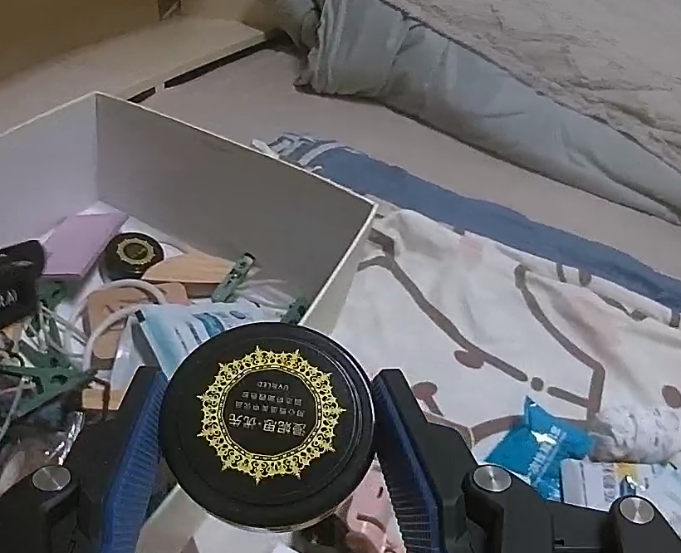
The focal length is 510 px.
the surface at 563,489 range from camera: 0.303 metres.
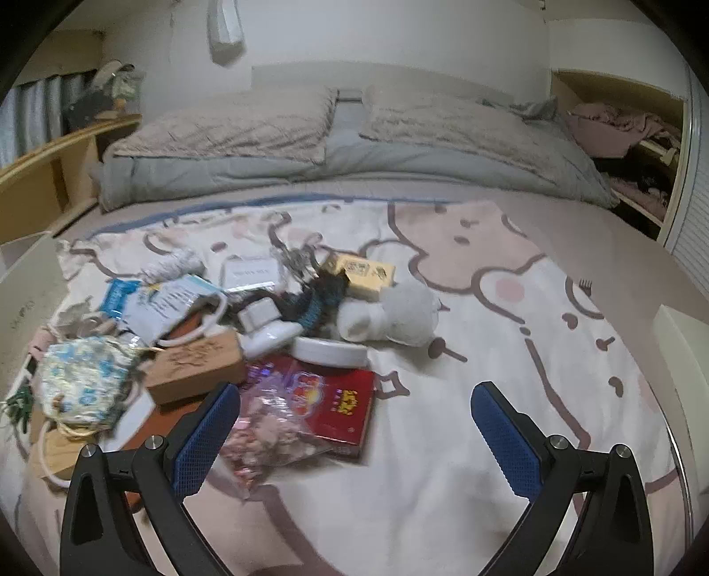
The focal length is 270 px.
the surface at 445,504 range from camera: 0.120 metres.
